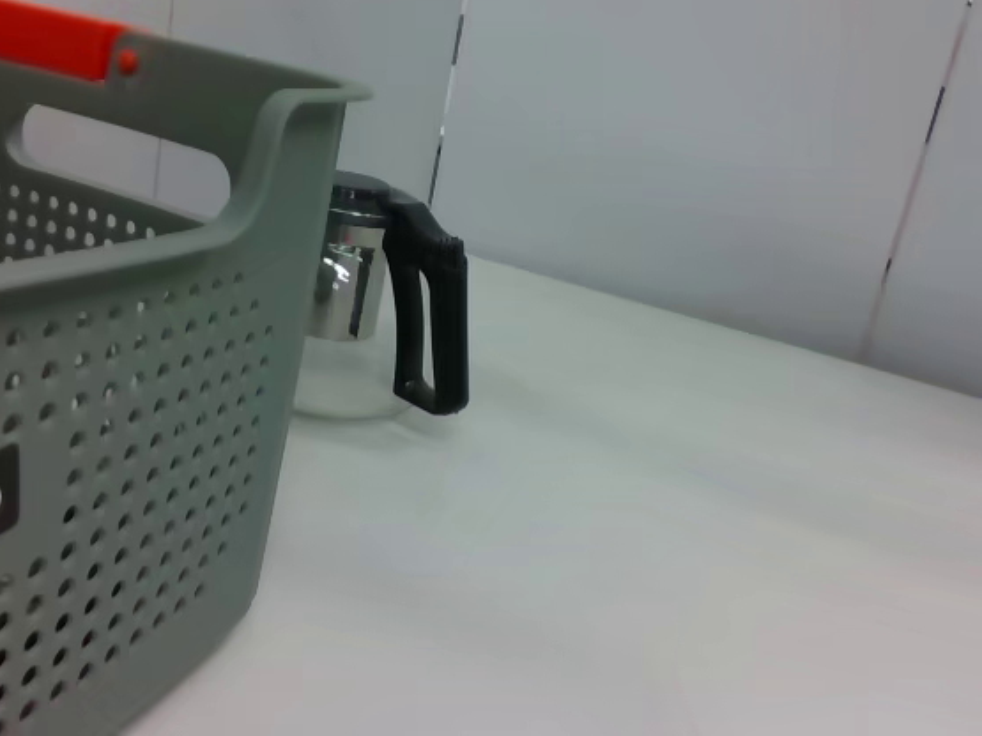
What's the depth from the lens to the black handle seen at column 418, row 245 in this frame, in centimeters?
around 53.3 centimeters

